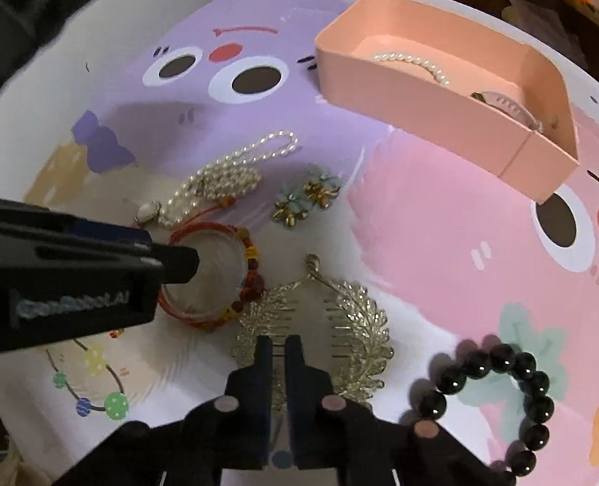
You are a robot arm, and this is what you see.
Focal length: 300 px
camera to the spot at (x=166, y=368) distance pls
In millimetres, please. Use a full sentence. From where the picture was taken, the spot at (x=166, y=368) is about 139 mm away.
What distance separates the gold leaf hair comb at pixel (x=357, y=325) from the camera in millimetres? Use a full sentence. The camera sees the gold leaf hair comb at pixel (x=357, y=325) at a depth of 138 mm.
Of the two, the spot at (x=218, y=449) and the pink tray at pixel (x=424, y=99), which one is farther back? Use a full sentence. Measured from the camera, the farther of the spot at (x=218, y=449) and the pink tray at pixel (x=424, y=99) is the pink tray at pixel (x=424, y=99).
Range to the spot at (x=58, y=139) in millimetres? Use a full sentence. Seen from the camera, the spot at (x=58, y=139) lies at a depth of 548 mm.
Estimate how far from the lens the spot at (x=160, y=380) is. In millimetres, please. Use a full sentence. The range from the camera to the spot at (x=160, y=380) is 137 mm.
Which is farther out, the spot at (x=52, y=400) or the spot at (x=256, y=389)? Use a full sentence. Of the spot at (x=52, y=400) and the spot at (x=256, y=389), the more remote from the camera is the spot at (x=52, y=400).
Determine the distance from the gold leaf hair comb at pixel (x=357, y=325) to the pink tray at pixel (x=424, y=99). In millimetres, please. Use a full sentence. The actual distance between the gold leaf hair comb at pixel (x=357, y=325) and the pink tray at pixel (x=424, y=99) is close to 130 mm.
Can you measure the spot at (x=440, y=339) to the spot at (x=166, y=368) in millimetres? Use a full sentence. The actual distance between the spot at (x=440, y=339) and the spot at (x=166, y=368) is close to 142 mm.
